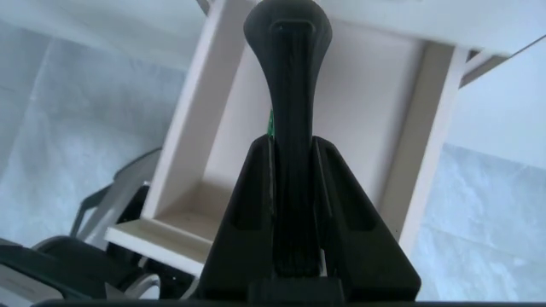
Seen from the camera, which is farther off, the drawer floor at (x=374, y=111) or the spot at pixel (x=154, y=107)?
The spot at pixel (x=154, y=107)

Please estimate how far the drawer floor at (x=374, y=111) lies from the spot at pixel (x=1, y=192).
Approx. 1.333 m

Along the viewing direction, how far away is the spot at pixel (x=450, y=157)?
Approx. 0.848 m

What's the camera's distance to the spot at pixel (x=14, y=72)?
Approx. 0.938 m

